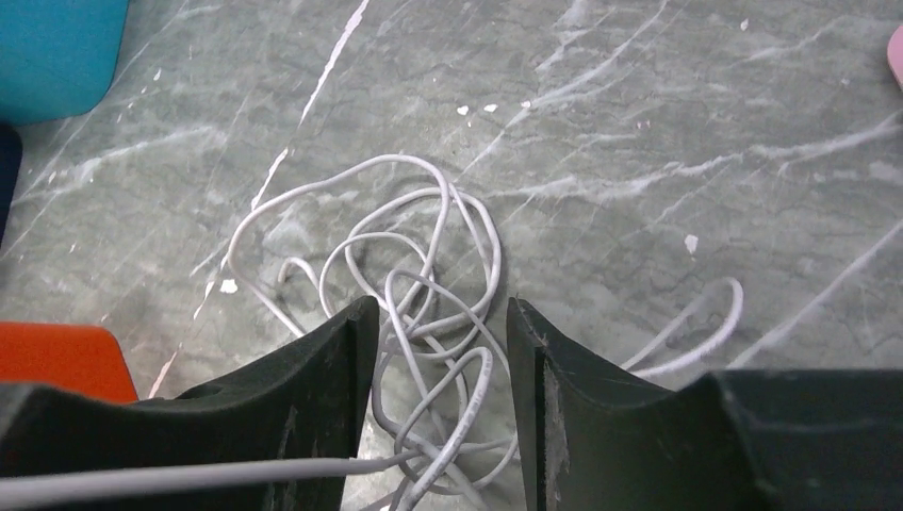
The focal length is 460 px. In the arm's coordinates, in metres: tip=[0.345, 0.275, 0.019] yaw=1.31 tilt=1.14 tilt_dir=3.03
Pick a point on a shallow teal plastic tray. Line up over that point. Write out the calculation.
Shallow teal plastic tray: pixel (61, 34)
Where the gripper would land: (454, 315)
Error right in the picture ≈ -0.194 m
Error up in the picture ≈ 0.142 m
Picture right, in the arm's axes = (cos(yaw), sin(yaw)) = (cos(1.31), sin(1.31)) = (0.258, 0.966)
Picture up, in the arm's axes = (-sin(yaw), cos(yaw)) = (-0.966, 0.258)
Move = error right × picture right + error up × picture up = -0.194 × (0.258, 0.966) + 0.142 × (-0.966, 0.258) = (-0.187, -0.151) m
Goal = tip + move = (0.345, 0.275) + (-0.187, -0.151) = (0.158, 0.124) m
Length of the move = √((-0.187)² + (-0.151)²) = 0.240 m
Lined up already (within 0.02 m)? 0.240 ≥ 0.02, so no
